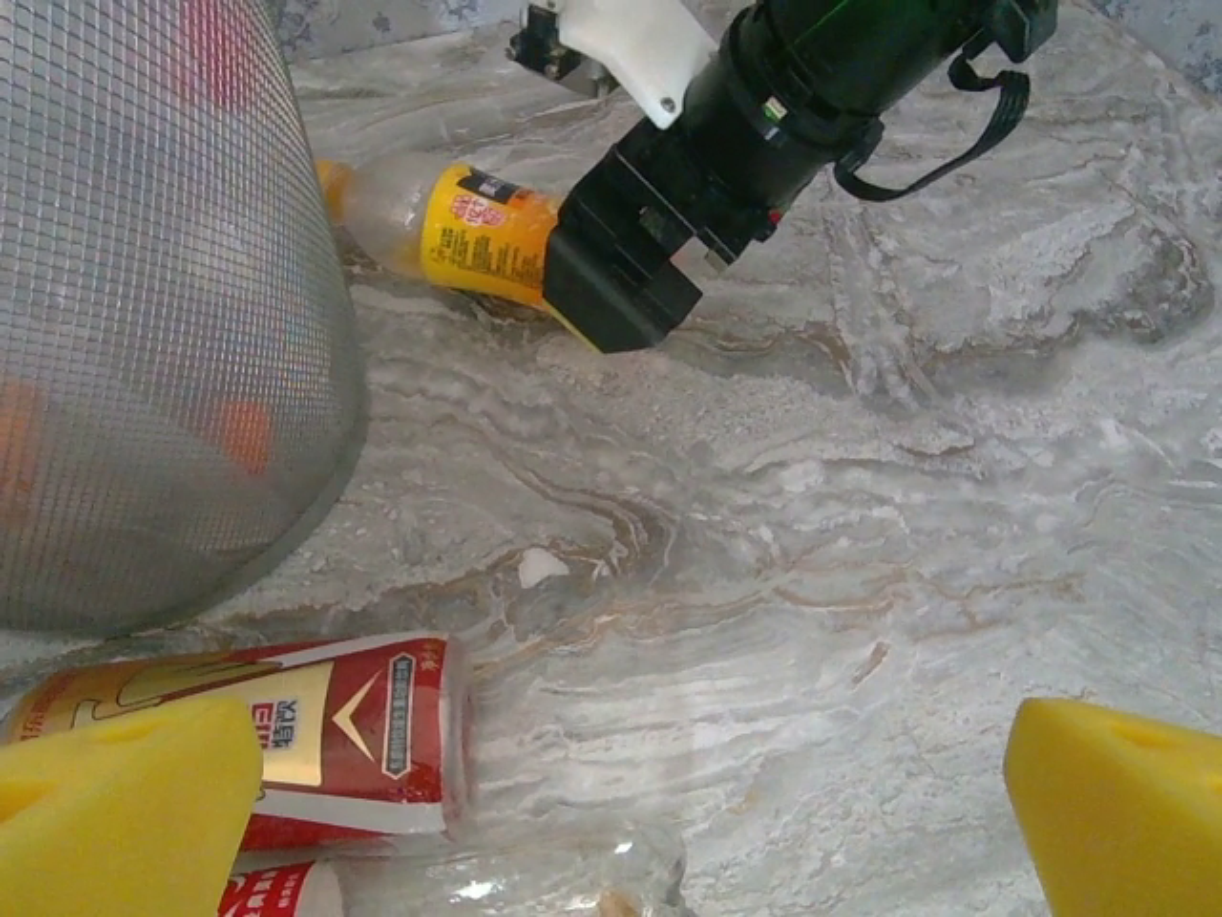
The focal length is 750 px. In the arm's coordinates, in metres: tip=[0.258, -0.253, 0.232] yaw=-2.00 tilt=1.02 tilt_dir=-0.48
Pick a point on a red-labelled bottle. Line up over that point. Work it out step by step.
Red-labelled bottle: at (327, 734)
Going straight down, the gripper lands at: (589, 870)
Error right in the image ~ -0.083 m
Error up in the image ~ 0.032 m
Image right, in the arm's axes = (cos(yaw), sin(yaw)) = (cos(-2.00), sin(-2.00)) = (-0.416, -0.909)
Image up, in the arm's axes = (-sin(yaw), cos(yaw)) = (0.909, -0.416)
Move = error right * image right + error up * image up = -0.083 * (-0.416, -0.909) + 0.032 * (0.909, -0.416) = (0.064, 0.062) m
Goal = tip + move = (0.258, -0.253) + (0.064, 0.062) = (0.322, -0.191) m
Length of the move = sqrt(0.064**2 + 0.062**2) = 0.089 m
Lined up to begin with (within 0.02 m)? 0.089 >= 0.02, so no
